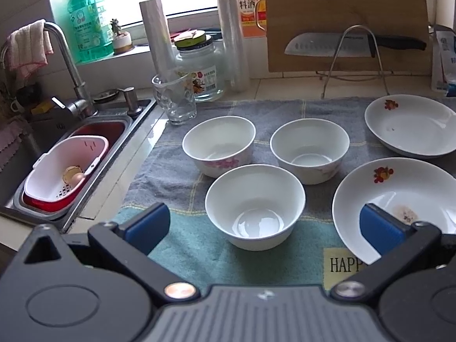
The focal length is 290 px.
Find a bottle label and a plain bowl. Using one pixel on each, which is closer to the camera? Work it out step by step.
Bottle label: at (205, 79), depth ≈ 61.9 cm
Plain bowl: at (254, 204), depth ≈ 35.9 cm
Comparison: 35.9 < 61.9
Closer to the camera: plain bowl
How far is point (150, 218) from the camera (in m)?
0.110
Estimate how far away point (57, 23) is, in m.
0.658
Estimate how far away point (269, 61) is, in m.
0.604
